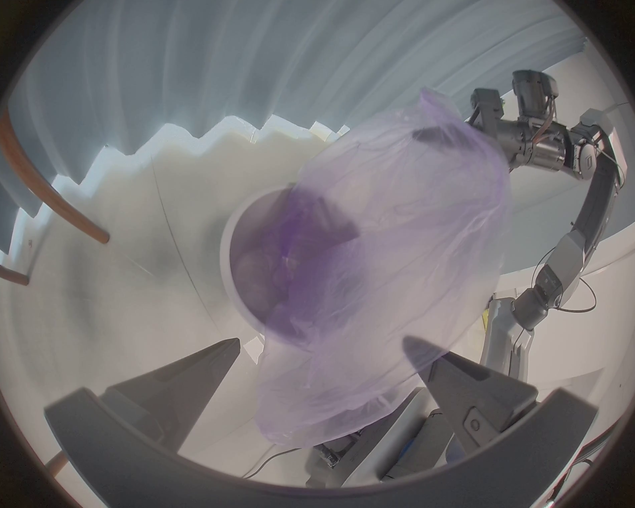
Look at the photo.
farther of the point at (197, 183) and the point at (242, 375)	the point at (197, 183)
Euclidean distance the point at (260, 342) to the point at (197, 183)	44.8cm
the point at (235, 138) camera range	49.0cm
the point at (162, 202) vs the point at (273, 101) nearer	the point at (162, 202)
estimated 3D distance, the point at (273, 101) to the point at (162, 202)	44.0cm
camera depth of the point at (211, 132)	44.8cm
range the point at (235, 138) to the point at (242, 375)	70.3cm
